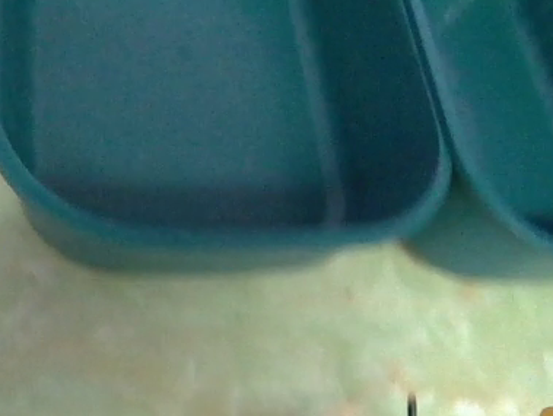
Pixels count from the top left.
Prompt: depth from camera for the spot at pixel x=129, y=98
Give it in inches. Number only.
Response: 9.8

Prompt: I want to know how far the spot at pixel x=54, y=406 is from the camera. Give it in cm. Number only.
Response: 19.0

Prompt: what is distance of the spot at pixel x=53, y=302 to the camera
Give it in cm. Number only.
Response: 20.4

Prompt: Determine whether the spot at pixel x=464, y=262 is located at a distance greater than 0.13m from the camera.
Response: Yep.

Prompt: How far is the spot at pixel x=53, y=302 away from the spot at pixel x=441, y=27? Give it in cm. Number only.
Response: 27.0

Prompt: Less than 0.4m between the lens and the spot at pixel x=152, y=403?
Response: Yep.

